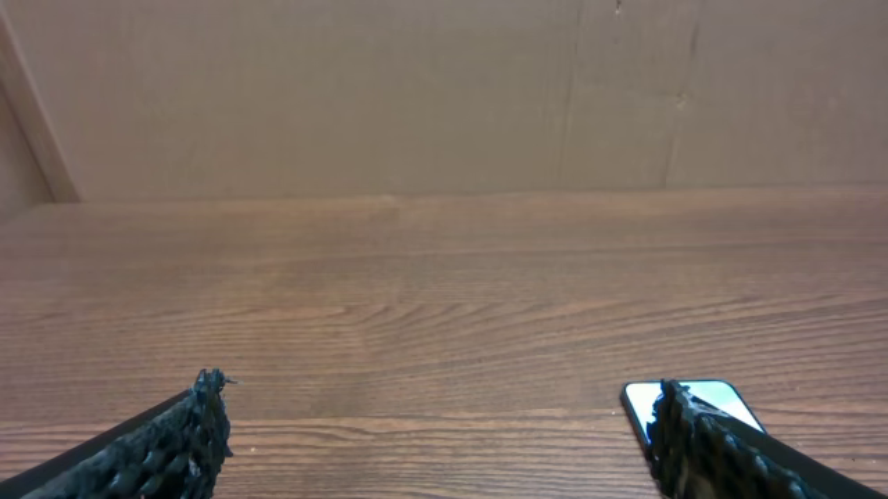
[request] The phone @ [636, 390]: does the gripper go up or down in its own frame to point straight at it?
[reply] down
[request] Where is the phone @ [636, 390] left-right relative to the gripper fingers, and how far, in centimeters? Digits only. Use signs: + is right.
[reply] 13.2
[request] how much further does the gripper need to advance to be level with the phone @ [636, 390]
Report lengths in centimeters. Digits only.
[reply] 16.4
